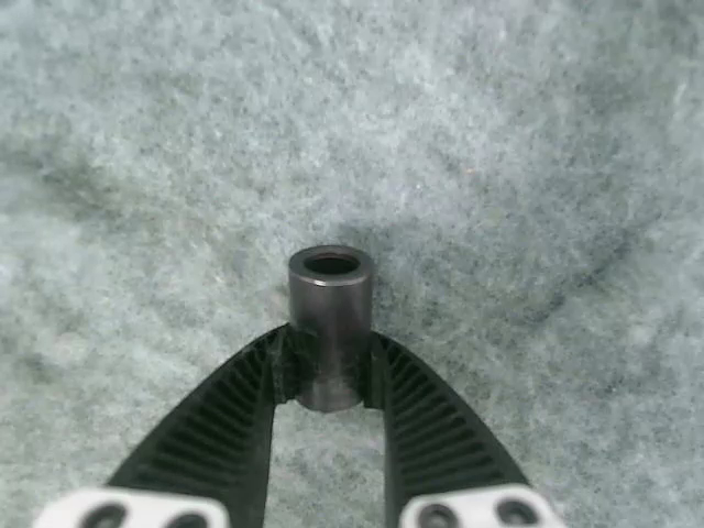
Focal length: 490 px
Is the surface at column 95, row 497 nearer the camera than the sleeve at column 330, row 293, or is it the reverse? surface at column 95, row 497
Of the surface at column 299, row 307 and the surface at column 595, row 347, which lies nearer to the camera? surface at column 299, row 307
How far away from the viewer does the surface at column 545, row 222 sit, in metres? Just the number. 0.128
From this vantage point, how far off is the surface at column 683, row 151, in metres? Just the number. 0.128
Measure the straight-line distance from the surface at column 95, row 497 to the sleeve at column 330, row 293. [metres] Just the number. 0.053
